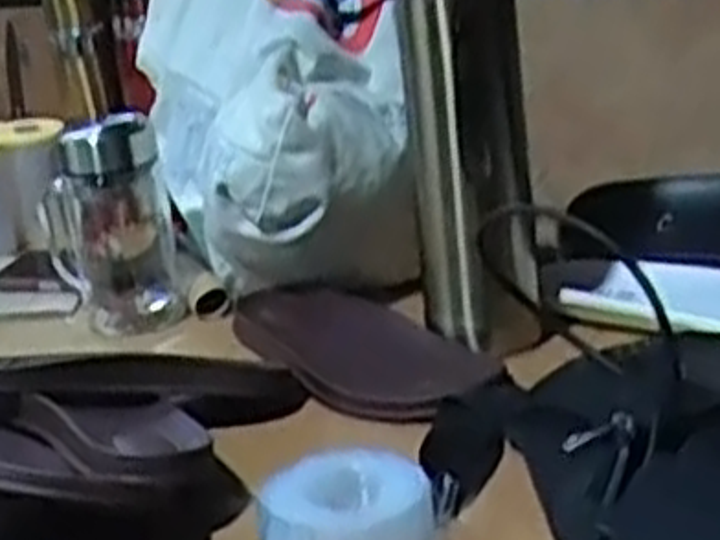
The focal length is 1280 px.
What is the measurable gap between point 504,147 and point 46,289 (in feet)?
1.439

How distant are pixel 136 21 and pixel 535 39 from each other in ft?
1.141

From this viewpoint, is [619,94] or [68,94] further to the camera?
[68,94]

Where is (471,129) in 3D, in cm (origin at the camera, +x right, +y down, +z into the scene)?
(7.1, -9.1, 84.0)

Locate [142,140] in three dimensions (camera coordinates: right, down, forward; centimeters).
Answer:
(-16.5, -9.9, 96.8)

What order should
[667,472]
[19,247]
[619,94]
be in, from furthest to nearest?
[19,247], [619,94], [667,472]

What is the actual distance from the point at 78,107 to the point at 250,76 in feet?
1.156

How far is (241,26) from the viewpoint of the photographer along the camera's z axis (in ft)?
3.364

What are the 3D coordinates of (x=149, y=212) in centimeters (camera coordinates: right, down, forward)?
(-16.3, -4.5, 98.7)

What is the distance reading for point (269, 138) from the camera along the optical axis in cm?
90.0

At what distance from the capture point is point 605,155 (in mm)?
1164

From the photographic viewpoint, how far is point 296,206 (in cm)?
92.2

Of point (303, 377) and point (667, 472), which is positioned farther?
point (303, 377)

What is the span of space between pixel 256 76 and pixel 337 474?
0.487 m

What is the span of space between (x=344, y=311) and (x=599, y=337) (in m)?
0.176

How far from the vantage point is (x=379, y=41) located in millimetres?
1032

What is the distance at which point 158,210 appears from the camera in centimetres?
101.0

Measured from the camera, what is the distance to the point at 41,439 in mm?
728

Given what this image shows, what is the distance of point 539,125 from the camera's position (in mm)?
1157

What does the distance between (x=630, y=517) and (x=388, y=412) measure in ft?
0.848

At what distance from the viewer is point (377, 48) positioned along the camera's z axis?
1.032 metres

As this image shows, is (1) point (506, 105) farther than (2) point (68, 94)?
No

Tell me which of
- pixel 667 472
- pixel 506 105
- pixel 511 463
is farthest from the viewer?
pixel 506 105
